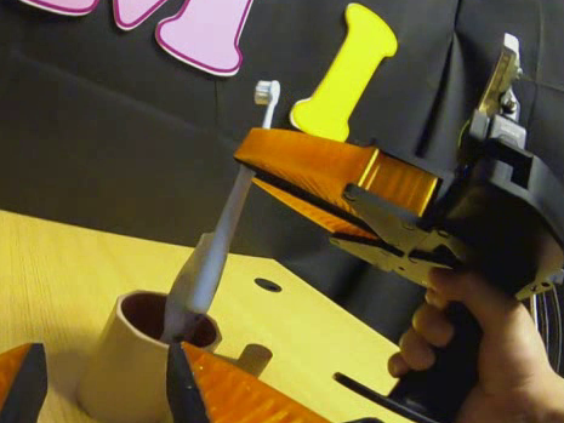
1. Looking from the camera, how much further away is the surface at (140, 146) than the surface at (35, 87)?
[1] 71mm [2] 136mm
[2] 136mm
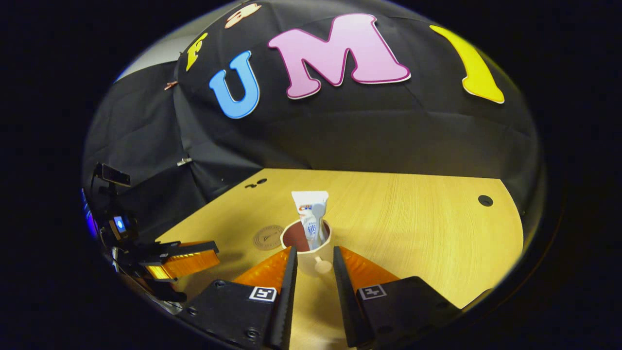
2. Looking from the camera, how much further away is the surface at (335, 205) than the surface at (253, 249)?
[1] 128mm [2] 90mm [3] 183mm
[2] 90mm
